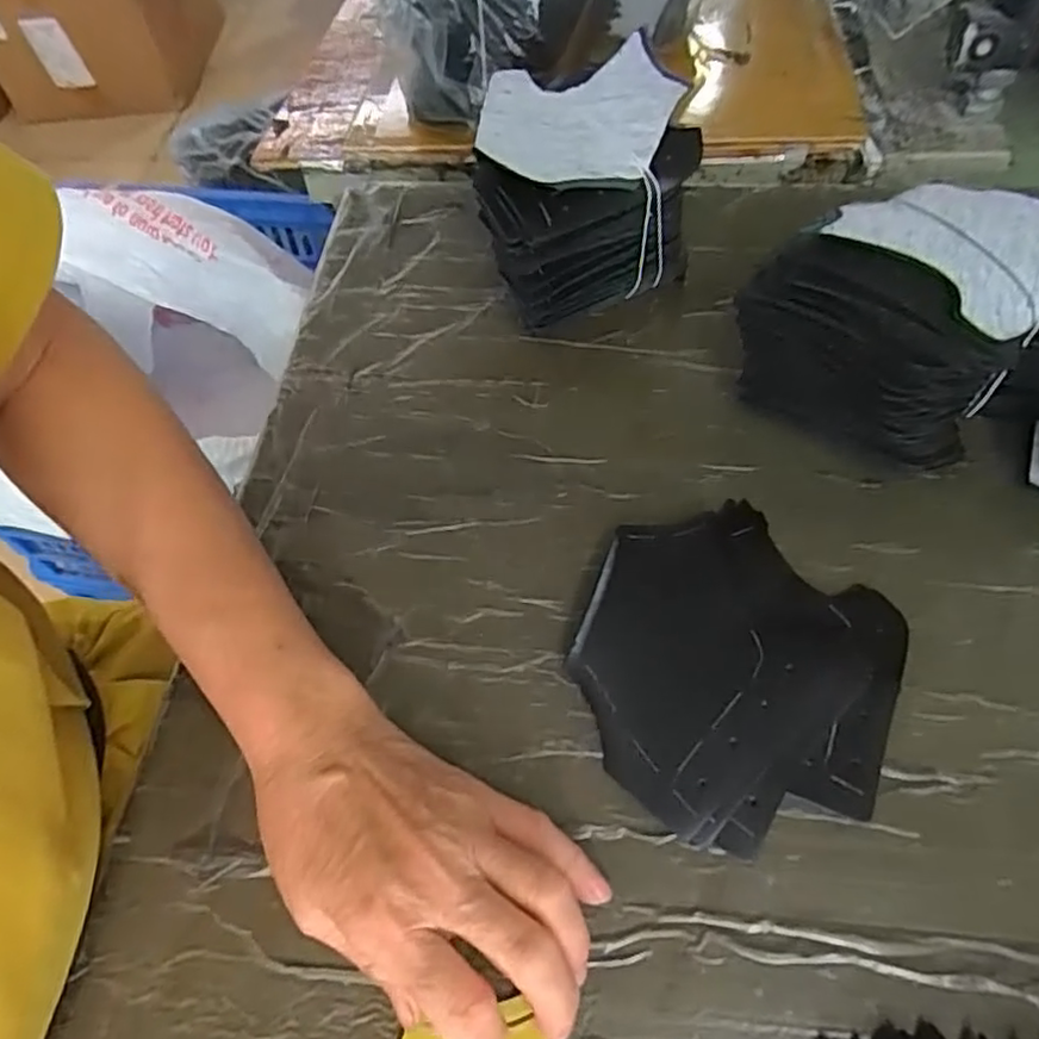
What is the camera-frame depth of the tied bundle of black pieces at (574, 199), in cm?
42.2
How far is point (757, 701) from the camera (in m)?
0.32
